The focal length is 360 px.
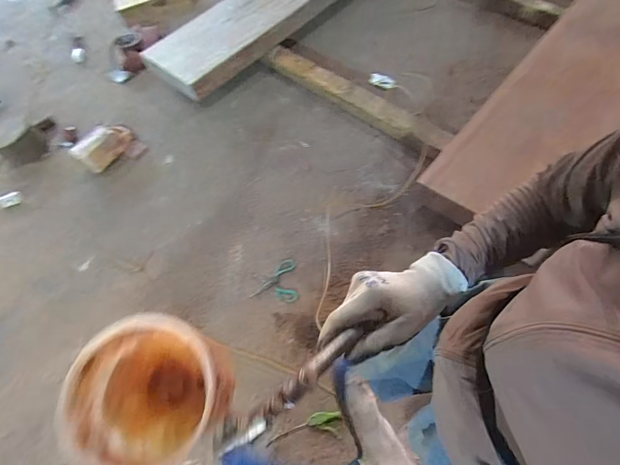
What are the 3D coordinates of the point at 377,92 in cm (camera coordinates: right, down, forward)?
(37.2, -76.6, 197.3)

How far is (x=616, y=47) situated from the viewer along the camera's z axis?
1.65 metres

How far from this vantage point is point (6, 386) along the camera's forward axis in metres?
1.41

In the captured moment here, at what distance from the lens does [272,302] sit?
4.791 feet

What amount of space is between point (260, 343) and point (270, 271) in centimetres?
30.3

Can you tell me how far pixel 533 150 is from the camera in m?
1.46

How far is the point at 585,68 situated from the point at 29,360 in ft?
8.89

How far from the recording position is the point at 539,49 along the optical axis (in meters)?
1.75

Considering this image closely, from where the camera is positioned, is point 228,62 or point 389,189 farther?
point 228,62

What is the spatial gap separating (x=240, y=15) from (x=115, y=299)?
1820 mm

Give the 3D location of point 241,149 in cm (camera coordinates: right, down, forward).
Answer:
(-38.3, -46.4, 200.2)

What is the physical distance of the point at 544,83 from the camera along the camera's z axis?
165.4cm

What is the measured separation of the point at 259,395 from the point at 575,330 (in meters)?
1.20

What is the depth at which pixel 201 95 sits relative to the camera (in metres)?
2.02

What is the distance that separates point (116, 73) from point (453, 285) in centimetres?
249.9

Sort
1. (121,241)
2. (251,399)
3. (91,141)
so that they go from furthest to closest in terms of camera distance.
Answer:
(91,141) → (121,241) → (251,399)

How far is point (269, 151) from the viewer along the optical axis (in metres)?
1.84

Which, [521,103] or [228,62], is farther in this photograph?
[228,62]

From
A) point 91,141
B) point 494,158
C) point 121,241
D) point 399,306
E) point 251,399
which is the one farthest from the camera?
point 91,141

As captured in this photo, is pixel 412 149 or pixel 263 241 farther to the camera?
pixel 412 149

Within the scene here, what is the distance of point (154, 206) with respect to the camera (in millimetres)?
1822

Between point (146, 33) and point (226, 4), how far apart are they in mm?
548

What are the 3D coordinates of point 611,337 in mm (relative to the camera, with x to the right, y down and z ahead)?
(170, 59, 203)
